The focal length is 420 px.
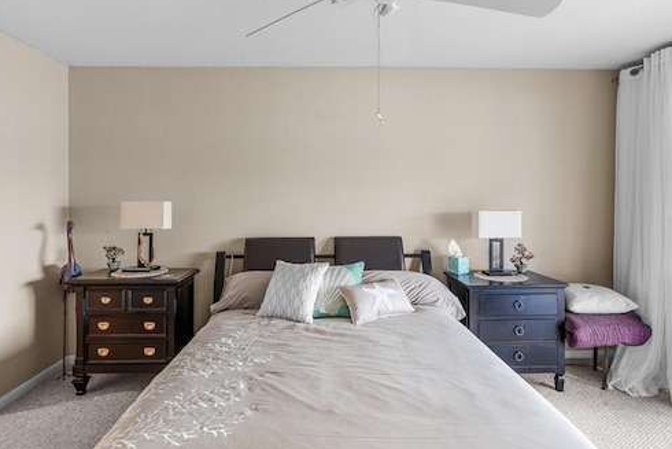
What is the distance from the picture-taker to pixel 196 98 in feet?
12.0

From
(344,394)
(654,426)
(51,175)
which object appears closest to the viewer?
(344,394)

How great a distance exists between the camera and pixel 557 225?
12.5 ft

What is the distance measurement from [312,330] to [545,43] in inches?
105

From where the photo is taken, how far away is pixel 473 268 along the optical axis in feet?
12.5

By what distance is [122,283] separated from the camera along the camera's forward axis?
3192mm

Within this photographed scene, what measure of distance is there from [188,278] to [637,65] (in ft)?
13.5

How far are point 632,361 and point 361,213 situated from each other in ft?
7.85

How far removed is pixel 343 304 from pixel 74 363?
2.25m

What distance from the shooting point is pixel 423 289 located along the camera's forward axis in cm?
317

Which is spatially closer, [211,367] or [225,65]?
[211,367]

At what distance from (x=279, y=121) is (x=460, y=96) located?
5.32 feet

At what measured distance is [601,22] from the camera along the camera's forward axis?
2.72 meters

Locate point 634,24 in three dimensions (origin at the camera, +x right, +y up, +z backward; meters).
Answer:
(1.99, 1.34, -2.75)

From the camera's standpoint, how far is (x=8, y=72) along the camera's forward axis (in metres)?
3.00

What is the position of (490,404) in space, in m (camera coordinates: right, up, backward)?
(0.58, -0.67, -1.63)

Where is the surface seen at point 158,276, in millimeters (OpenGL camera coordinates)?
(-1369, -395, -3302)

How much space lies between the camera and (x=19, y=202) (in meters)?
3.16

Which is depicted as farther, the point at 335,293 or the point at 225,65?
the point at 225,65

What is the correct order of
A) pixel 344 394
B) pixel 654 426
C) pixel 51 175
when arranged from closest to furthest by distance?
pixel 344 394 < pixel 654 426 < pixel 51 175

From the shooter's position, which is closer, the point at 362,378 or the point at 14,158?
the point at 362,378

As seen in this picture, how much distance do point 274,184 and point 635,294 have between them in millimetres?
3097

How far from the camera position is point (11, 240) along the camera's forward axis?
3.11 meters
